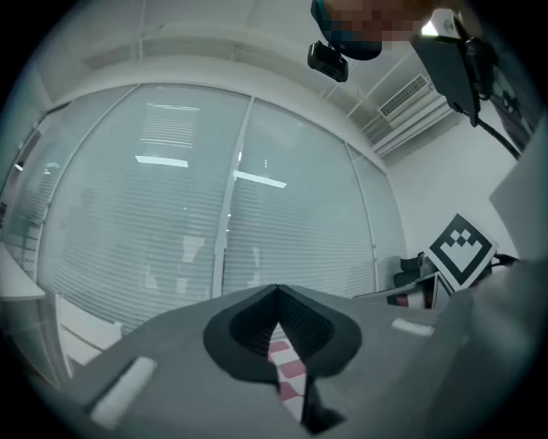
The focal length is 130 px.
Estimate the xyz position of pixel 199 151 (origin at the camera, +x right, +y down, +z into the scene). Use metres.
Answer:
(-0.368, -0.338, 0.538)

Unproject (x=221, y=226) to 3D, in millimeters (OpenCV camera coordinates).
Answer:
(-209, 26, 482)

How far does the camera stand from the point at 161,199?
0.41 meters

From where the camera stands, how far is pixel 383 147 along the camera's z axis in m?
1.55

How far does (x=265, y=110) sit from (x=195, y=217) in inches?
38.70

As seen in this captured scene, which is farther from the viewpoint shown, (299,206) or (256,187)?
(299,206)

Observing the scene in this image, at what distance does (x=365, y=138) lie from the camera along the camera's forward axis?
1.71 m

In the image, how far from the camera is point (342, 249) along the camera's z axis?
72.0 cm

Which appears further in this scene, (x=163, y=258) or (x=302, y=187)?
(x=302, y=187)

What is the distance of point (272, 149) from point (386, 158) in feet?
8.05

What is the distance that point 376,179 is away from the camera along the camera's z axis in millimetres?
1318

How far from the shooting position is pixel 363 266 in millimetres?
770

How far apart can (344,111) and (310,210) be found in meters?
2.39

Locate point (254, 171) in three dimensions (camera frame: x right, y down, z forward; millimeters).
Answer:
(-103, -246, 632)

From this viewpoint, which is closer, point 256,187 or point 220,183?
point 220,183

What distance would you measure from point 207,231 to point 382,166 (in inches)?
97.11

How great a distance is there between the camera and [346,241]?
757 mm

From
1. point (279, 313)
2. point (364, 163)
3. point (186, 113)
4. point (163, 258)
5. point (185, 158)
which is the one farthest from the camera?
point (364, 163)

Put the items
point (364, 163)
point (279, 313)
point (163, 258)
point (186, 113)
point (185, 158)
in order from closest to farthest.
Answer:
point (279, 313) < point (163, 258) < point (185, 158) < point (186, 113) < point (364, 163)

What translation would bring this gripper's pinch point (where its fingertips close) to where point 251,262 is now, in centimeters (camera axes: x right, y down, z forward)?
(-10.3, 11.9, 39.0)

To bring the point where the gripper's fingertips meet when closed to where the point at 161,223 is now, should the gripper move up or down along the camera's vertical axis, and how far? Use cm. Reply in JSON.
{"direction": "up", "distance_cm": 4.1}

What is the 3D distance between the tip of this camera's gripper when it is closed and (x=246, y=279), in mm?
421

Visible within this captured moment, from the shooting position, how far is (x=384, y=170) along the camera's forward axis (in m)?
1.61

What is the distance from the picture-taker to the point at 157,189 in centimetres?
41.6

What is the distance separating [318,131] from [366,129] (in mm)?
1564

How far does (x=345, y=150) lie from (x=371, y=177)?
0.45 metres

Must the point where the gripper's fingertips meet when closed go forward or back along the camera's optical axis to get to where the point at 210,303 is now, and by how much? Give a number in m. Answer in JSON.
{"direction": "back", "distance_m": 0.039}
